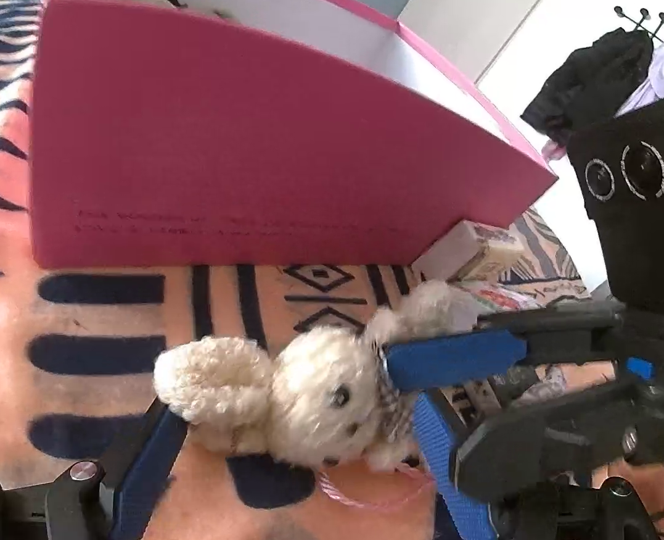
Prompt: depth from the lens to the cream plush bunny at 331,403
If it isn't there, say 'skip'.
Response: 0.106 m, roughly.

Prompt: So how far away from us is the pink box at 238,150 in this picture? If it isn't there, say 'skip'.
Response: I'd estimate 0.112 m.

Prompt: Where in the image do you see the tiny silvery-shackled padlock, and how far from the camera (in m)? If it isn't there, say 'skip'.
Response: skip

